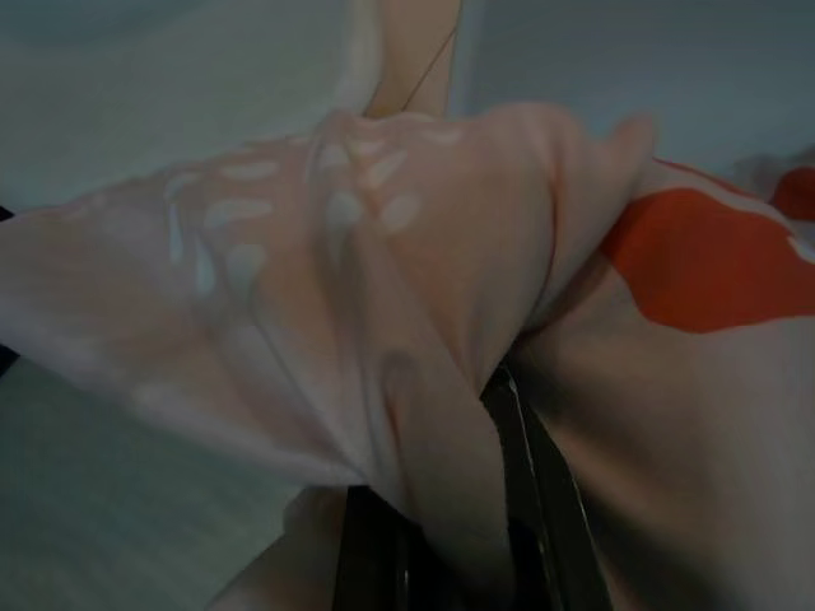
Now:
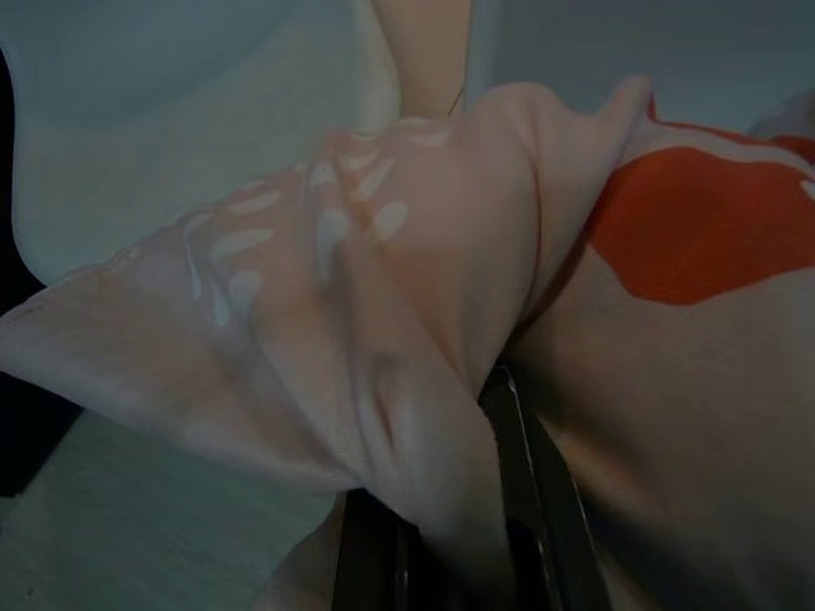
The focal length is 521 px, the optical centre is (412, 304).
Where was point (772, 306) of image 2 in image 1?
[769, 355]
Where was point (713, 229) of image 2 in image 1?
[720, 273]
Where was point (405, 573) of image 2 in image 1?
on the gripper
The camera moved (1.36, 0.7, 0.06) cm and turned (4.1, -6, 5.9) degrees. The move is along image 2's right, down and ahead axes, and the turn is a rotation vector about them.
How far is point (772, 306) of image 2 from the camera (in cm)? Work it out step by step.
Same point in image 1: (769, 355)
Lens distortion: small
With the camera's turn undone = (769, 355) rotated by (-4.1, 6, -5.9) degrees = (865, 355)
Parallax in x = 865 - 772 = 93 px
Pixels from centre = 865 - 412 = 453 px
Depth = (focal length * move right - pixels from centre * move ahead) / parallax = (521 * 1.36 - 453 * 0.06) / 93 = (708.56 - 27.18) / 93 = 681.38 / 93 = 7.3 cm
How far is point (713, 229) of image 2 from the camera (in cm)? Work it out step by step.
Same point in image 1: (720, 273)
Lens distortion: small
With the camera's turn undone = (720, 273) rotated by (-4.1, 6, -5.9) degrees = (794, 273)
Parallax in x = 794 - 713 = 81 px
Pixels from centre = 794 - 412 = 382 px
Depth = (focal length * move right - pixels from centre * move ahead) / parallax = (521 * 1.36 - 382 * 0.06) / 81 = (708.56 - 22.92) / 81 = 685.64 / 81 = 8.5 cm
